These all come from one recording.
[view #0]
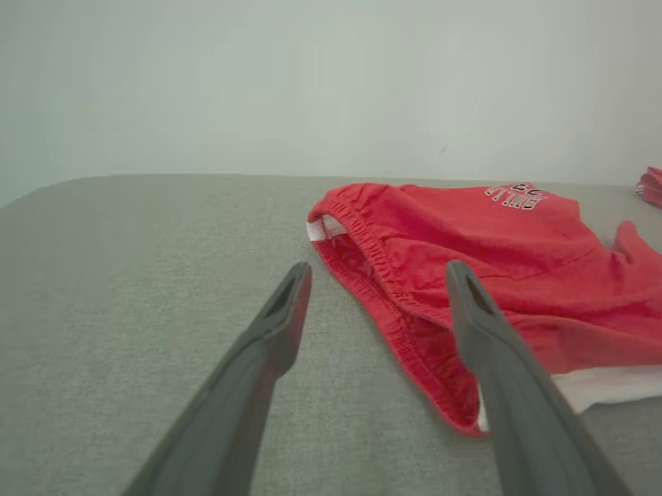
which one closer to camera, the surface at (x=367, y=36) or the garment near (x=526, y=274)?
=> The garment near (x=526, y=274) is closer.
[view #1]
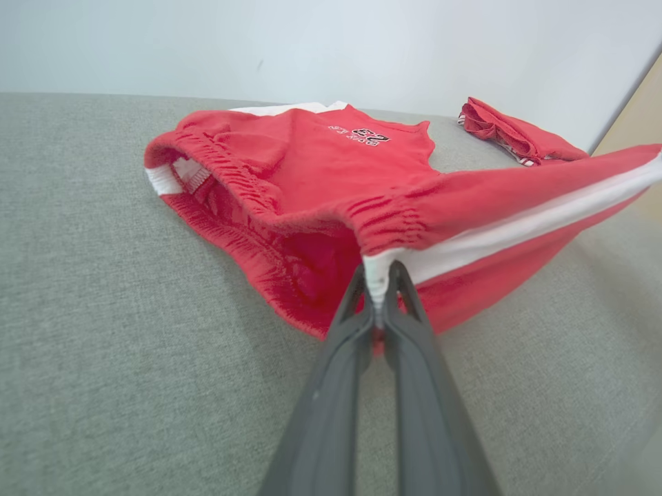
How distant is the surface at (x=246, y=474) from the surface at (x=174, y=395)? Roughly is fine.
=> Straight line: 5 cm.
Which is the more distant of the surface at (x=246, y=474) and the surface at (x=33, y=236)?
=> I think the surface at (x=33, y=236).
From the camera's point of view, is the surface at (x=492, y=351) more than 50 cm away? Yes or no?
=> No
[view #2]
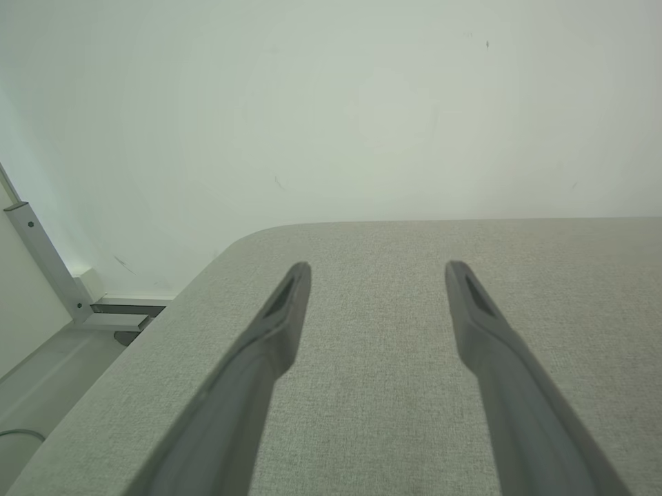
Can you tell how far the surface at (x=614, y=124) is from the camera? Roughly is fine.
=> About 54 cm from the camera.
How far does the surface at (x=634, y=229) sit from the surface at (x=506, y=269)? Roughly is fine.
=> I get 23 cm.
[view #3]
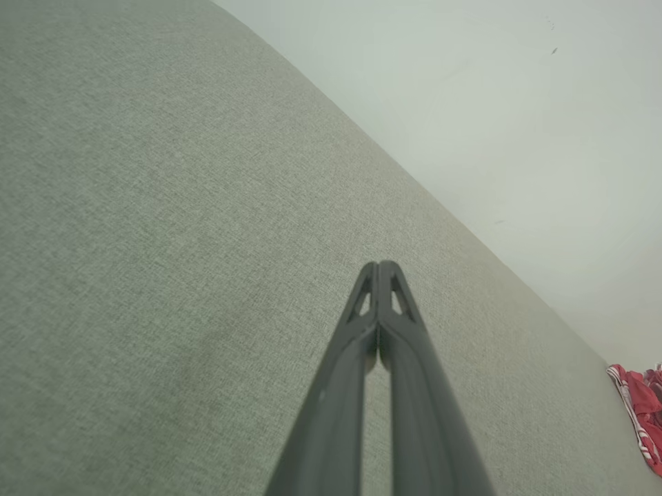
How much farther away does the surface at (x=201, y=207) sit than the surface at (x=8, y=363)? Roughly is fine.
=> It's 9 cm deeper.
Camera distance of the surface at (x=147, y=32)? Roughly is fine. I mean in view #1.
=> It's roughly 48 cm from the lens.
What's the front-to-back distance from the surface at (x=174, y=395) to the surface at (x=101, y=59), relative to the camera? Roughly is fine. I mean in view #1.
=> Around 33 cm deeper.
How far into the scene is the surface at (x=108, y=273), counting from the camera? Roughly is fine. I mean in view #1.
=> The surface at (x=108, y=273) sits about 18 cm away.
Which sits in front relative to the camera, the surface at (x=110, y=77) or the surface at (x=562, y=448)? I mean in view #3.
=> The surface at (x=110, y=77), it seems.
